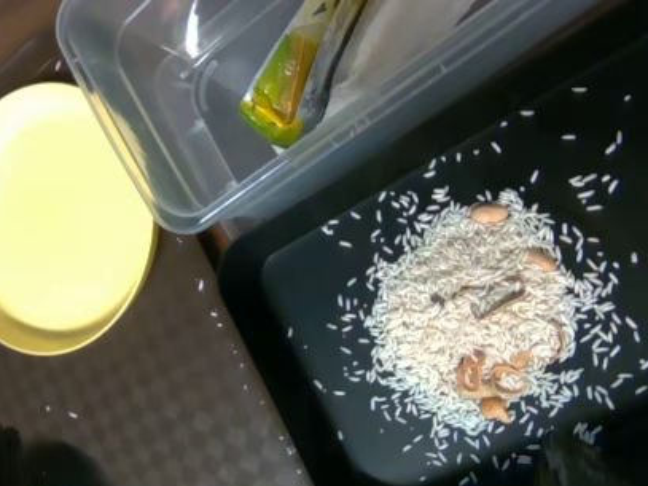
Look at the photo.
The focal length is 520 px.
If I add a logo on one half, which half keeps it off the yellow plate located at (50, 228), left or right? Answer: right
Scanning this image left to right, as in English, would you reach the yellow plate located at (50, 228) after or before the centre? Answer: before
